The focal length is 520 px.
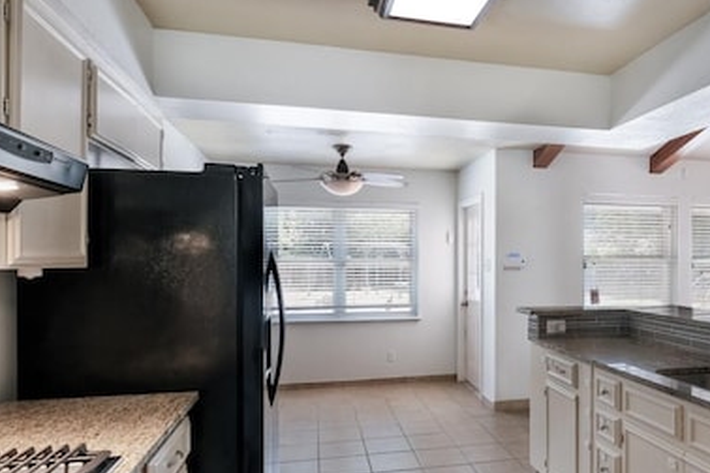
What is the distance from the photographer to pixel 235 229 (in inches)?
84.7

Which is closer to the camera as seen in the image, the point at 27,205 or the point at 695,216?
the point at 27,205

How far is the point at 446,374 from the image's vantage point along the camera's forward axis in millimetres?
5902

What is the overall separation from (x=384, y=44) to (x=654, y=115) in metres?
1.55

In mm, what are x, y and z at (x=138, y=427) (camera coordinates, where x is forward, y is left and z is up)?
(1743, 658, -601)

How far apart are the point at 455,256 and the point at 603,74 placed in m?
3.16

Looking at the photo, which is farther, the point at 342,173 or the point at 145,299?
the point at 342,173

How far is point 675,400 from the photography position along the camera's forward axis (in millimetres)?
1835

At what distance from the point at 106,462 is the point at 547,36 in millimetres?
2567

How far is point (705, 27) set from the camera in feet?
7.46

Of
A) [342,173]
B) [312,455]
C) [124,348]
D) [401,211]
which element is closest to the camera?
[124,348]

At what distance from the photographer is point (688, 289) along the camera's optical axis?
486 centimetres

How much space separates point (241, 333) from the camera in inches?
84.3

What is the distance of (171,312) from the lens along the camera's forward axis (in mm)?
2138

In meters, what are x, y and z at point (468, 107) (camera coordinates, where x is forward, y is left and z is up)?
(2.98, -0.67, 0.74)

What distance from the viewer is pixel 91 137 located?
2.07m

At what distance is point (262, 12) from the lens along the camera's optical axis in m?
2.61

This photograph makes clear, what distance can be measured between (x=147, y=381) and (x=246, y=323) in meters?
0.42

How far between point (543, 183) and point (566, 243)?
0.62 metres

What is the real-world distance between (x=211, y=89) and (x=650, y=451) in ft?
8.85

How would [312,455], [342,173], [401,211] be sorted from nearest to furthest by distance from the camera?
[312,455] < [342,173] < [401,211]

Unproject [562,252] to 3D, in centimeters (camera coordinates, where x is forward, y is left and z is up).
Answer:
(474, -200, -15)
